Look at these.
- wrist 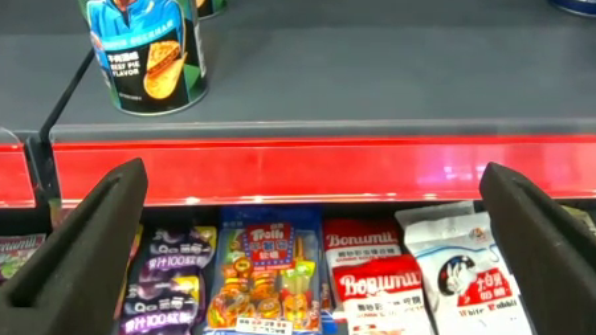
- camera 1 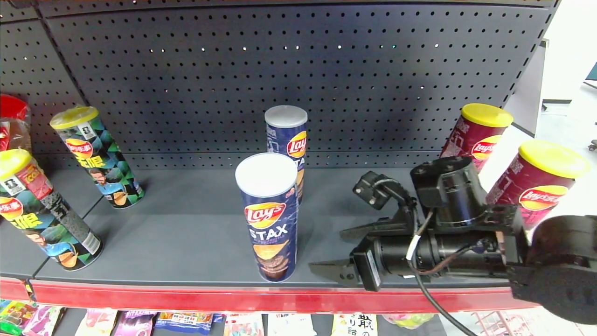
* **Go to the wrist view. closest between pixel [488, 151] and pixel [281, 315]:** pixel [488, 151]
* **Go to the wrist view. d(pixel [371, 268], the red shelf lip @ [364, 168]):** 39.8 cm
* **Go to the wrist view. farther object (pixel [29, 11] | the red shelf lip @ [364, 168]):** pixel [29, 11]
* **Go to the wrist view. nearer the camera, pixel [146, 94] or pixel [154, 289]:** pixel [146, 94]
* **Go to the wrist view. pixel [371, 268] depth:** 63.0 cm
